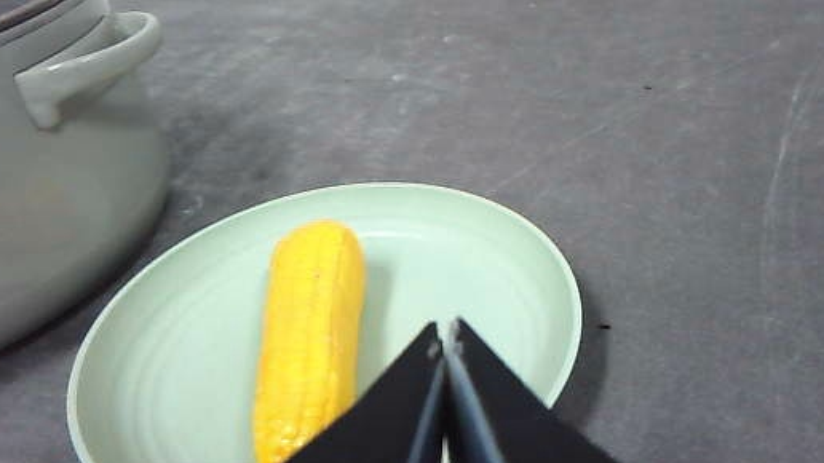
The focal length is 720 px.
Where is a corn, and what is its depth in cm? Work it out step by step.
Pixel: (315, 286)
Edge pixels: (261, 342), (357, 353)
Span in pixels = √((357 - 261)² + (353 - 342)²) = 97 px
Physical span ≈ 3.6 cm
Distance from the camera = focal length · physical span / span in pixels = 720 · 3.6 / 97 = 26.7 cm
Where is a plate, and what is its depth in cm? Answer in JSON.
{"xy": [166, 361], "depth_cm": 30.7}
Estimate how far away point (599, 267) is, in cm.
34.5
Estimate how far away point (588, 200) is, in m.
0.394
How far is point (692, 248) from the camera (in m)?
0.349
